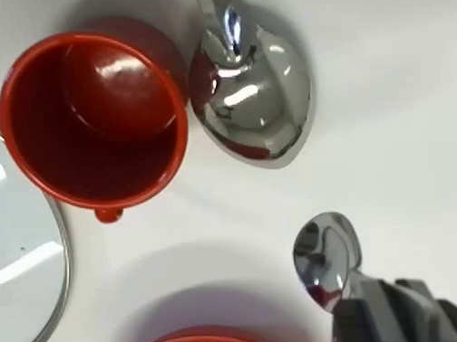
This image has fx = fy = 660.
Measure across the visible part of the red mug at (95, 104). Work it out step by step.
Physical size ≈ 9.0 cm
Edges: (50, 36), (154, 194)
Apparent size = √((154 − 50)² + (194 − 36)²) = 189 px
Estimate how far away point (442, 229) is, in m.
0.455
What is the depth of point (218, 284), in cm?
47.4
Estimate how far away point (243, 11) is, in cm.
38.2
